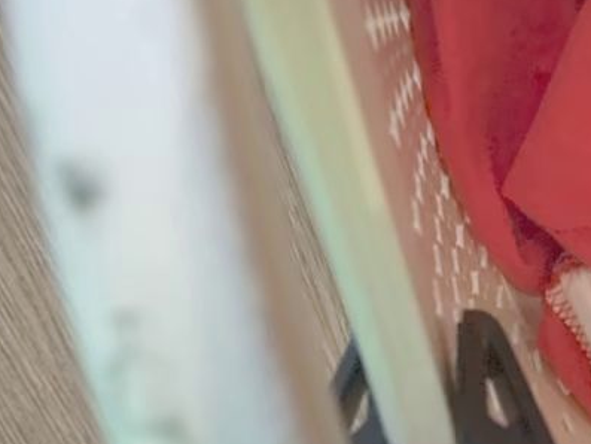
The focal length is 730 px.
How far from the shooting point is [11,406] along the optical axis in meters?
0.26

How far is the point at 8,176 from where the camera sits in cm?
23.4

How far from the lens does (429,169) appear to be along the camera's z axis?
138 millimetres

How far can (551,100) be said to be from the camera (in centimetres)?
13.1

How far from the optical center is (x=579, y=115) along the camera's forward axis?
129 mm

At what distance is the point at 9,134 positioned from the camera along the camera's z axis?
231 mm
